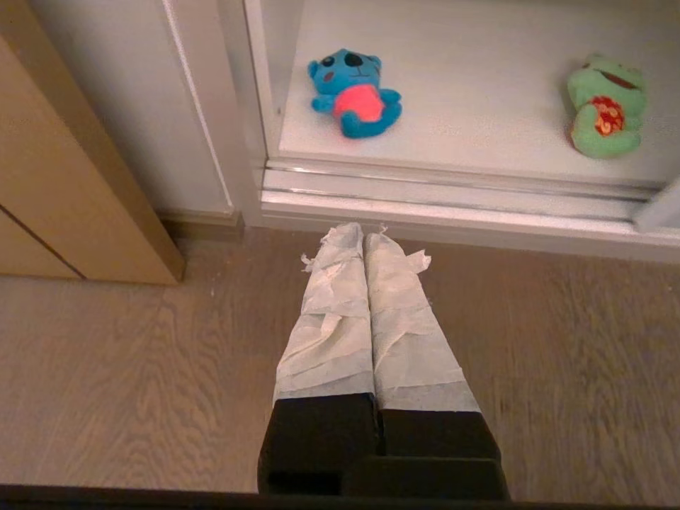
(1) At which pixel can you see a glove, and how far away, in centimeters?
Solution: I don't see the glove anywhere in the frame.
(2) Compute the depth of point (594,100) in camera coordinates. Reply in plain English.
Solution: It's roughly 78.4 cm from the lens.
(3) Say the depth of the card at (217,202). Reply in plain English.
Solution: I can't see the card here.
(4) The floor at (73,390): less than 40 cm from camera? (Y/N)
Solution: N
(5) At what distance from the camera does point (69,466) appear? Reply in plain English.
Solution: 64.0 cm.
